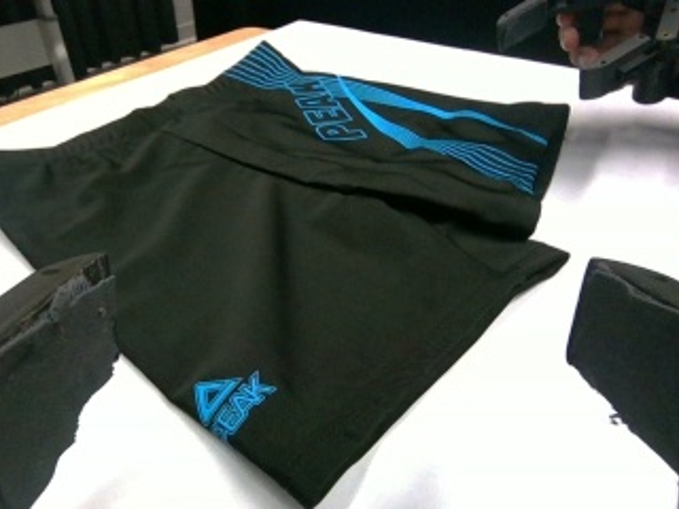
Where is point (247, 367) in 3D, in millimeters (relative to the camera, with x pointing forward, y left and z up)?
(192, 39, -48)

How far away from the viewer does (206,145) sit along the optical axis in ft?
1.133

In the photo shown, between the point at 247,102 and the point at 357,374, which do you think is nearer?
the point at 357,374

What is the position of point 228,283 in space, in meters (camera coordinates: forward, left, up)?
(0.237, 0.059, -0.015)

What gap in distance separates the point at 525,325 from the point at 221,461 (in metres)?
0.158

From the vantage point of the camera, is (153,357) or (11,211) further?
(11,211)

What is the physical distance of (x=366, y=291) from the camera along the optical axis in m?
0.243

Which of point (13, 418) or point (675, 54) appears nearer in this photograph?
point (13, 418)

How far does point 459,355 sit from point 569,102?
14.61 inches

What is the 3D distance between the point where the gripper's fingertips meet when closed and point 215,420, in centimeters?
9.3

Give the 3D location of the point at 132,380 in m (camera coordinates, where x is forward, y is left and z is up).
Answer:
(0.192, 0.090, -0.055)

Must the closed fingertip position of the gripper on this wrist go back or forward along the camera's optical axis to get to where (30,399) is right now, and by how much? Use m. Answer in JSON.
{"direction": "back", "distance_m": 0.055}

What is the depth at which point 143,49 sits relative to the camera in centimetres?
214.1

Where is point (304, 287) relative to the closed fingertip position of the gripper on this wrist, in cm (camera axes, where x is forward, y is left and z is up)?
(12.7, 1.8, -1.0)

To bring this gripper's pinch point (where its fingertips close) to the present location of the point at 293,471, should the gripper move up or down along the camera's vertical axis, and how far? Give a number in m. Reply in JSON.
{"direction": "down", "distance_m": 0.068}

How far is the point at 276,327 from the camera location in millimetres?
216

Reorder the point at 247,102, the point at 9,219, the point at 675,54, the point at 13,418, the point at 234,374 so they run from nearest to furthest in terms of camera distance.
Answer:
1. the point at 13,418
2. the point at 234,374
3. the point at 9,219
4. the point at 675,54
5. the point at 247,102

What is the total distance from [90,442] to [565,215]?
303 millimetres

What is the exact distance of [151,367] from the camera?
19.5cm

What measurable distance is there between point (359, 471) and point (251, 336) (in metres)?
0.074

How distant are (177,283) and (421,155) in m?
0.194

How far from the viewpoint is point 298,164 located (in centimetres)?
32.7

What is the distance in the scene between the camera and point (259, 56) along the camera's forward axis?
1.607 ft

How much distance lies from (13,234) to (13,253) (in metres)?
0.012

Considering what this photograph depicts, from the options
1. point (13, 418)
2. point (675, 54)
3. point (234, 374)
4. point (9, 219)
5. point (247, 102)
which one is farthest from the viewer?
point (247, 102)

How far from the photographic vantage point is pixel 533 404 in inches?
7.98

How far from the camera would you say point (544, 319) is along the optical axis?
0.794ft
